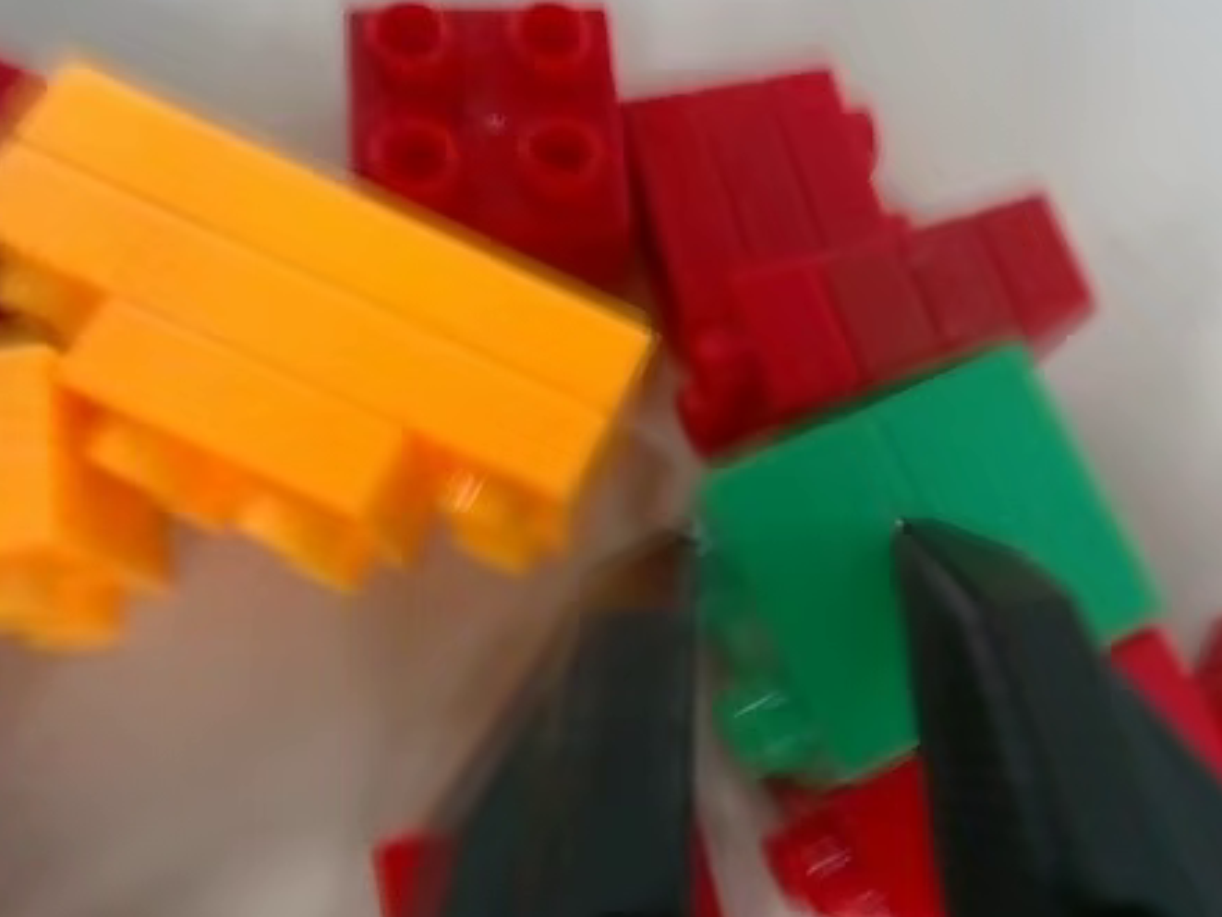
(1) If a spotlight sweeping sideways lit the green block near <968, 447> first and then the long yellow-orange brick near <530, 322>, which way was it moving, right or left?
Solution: left
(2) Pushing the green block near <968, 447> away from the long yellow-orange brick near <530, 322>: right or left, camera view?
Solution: right
